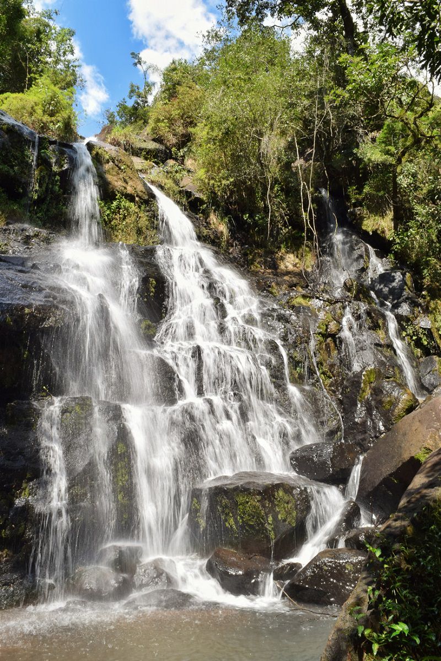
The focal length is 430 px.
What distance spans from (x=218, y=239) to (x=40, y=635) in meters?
15.8

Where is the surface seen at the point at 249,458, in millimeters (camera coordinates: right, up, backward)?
(633, -2810, -9516)

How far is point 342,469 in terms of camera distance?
8.74 metres

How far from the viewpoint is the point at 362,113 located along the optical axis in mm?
17438

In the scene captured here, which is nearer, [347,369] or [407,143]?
[347,369]

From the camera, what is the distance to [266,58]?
20500 mm

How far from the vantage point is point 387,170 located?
16.7m

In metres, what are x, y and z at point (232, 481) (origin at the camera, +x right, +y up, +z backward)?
(0.22, -2.71, -7.81)

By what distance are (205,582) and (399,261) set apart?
48.2 ft

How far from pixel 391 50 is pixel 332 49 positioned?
322 inches

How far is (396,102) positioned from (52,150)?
12.1m

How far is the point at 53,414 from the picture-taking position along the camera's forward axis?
25.1ft

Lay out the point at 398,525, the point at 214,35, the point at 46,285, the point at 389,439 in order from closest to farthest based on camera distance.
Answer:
the point at 398,525
the point at 389,439
the point at 46,285
the point at 214,35

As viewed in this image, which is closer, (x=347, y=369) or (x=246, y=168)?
(x=347, y=369)

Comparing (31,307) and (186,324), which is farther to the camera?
(186,324)

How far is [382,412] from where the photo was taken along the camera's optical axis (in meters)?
10.1

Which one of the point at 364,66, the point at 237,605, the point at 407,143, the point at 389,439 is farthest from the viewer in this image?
the point at 407,143

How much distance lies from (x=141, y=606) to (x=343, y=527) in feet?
11.5

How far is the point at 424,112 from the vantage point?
13570 millimetres

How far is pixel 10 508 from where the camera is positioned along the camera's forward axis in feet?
22.1

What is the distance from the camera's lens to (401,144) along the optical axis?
51.5ft

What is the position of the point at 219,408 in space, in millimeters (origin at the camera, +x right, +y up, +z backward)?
(-19, -1787, -9930)

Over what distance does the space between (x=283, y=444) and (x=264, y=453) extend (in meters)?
0.68
